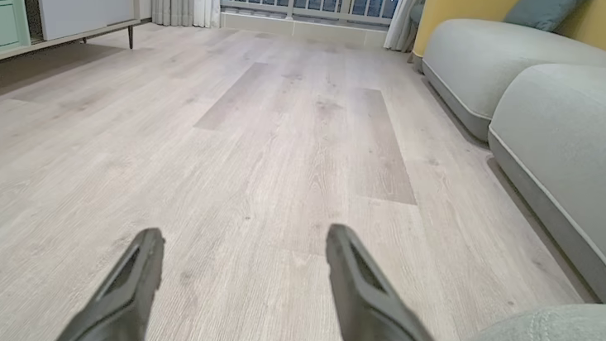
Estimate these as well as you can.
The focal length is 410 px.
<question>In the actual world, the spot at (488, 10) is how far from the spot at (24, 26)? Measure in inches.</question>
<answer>~98.1 in</answer>
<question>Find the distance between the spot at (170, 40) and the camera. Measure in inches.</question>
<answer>~117.8 in</answer>
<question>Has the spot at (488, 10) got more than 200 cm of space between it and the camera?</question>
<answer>yep</answer>
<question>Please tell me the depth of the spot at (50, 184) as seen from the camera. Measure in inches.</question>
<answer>~39.4 in</answer>
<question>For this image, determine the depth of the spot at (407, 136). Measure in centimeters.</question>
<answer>~169.9 cm</answer>
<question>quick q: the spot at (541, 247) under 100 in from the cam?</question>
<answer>yep</answer>
